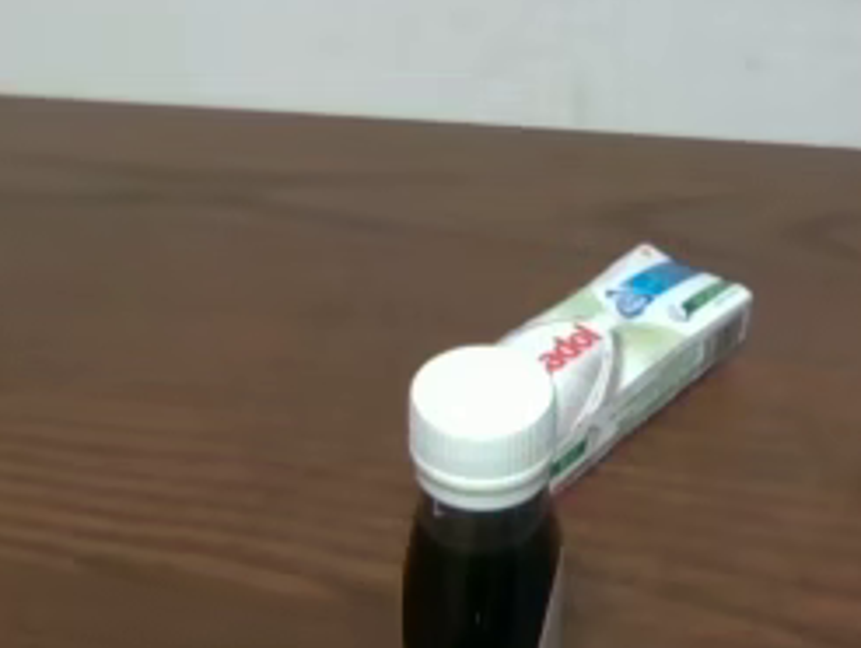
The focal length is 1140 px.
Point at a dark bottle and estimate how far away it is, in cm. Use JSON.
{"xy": [488, 530], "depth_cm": 23.4}
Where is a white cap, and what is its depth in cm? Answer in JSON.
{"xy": [488, 418], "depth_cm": 22.7}
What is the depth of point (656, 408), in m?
0.404
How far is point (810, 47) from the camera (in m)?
0.580
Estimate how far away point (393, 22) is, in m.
0.604
